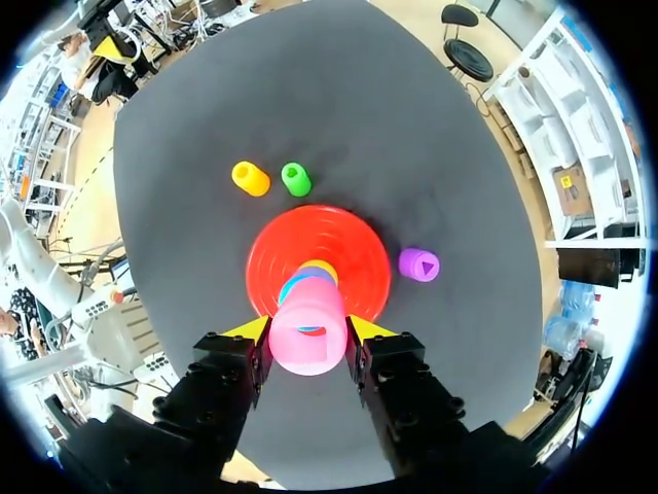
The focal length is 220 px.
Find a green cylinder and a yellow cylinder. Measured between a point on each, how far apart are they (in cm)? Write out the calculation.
Green cylinder: pixel (295, 179), depth ≈ 21.1 cm
Yellow cylinder: pixel (248, 175), depth ≈ 21.4 cm
Gap across the image ≈ 5.1 cm
Depth gap = 21.4 - 21.1 = 0.3 cm
Distance = √(gap across the image² + depth gap²) = √(5.1² + 0.3²) = 5.1 cm
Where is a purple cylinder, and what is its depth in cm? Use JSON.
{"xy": [418, 265], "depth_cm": 20.3}
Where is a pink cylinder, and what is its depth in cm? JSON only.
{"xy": [312, 304], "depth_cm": 8.8}
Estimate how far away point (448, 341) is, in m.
0.247
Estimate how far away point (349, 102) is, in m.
0.261
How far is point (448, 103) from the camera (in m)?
0.248
